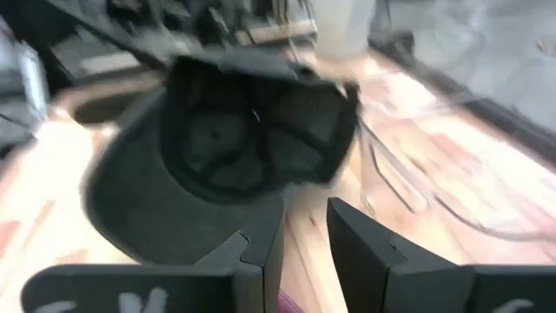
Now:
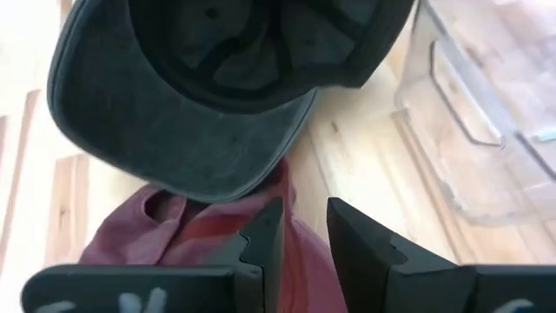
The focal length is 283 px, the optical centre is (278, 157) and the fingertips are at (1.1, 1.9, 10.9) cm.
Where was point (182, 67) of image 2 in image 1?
[189, 171]
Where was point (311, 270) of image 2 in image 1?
out of view
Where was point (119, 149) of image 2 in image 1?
[126, 233]
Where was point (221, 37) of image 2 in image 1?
[220, 152]
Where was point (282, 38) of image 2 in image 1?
[268, 154]
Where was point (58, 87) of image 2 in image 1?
[95, 175]
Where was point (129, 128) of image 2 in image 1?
[139, 214]
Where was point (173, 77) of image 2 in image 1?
[181, 177]
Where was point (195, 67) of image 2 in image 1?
[199, 172]
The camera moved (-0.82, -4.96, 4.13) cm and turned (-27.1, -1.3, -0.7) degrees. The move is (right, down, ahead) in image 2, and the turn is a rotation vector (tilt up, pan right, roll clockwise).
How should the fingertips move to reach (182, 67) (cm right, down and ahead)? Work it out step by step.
In image 1: (189, 171)
Lens distortion: small
With the camera's turn undone = (189, 171) rotated by (27.1, 1.3, 0.7) degrees = (189, 29)
Parallax in y = 29 - 67 = -38 px
Pixels from centre = 29 - 157 = -128 px
Depth = (focal length × move down - pixels from centre × move ahead) / parallax = (283 × (-4.96) - (-128) × 4.13) / (-38) = (-1403.68 - (-528.64)) / (-38) = -875.04 / (-38) = 23.0 cm
Right of the camera = (x - centre x) × depth / focal length = (182 - 278) × 23.0 / 283 = -7.8 cm
Down from the camera = (y - centre y) × depth / focal length = (67 - 157) × 23.0 / 283 = -7.3 cm
From the fingertips = (right, down, depth) - fingertips = (-7.8, -7.3, 23.0) - (1.1, 1.9, 10.9) = (-8.9, -9.2, 12.1) cm
Would closing now pinch that exact spot? no
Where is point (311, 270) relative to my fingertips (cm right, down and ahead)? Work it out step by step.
In image 1: out of view, so can't triangulate
Depth by eye ≈ 20.5 cm
Right of the camera = (x - centre x) × depth / focal length = (311 - 278) × 20.5 / 283 = 2.4 cm
Down from the camera = (y - centre y) × depth / focal length = (270 - 157) × 20.5 / 283 = 8.2 cm
From the fingertips = (right, down, depth) - fingertips = (2.4, 8.2, 20.5) - (1.1, 1.9, 10.9) = (1.3, 6.3, 9.6) cm
Would closing now pinch that exact spot? no
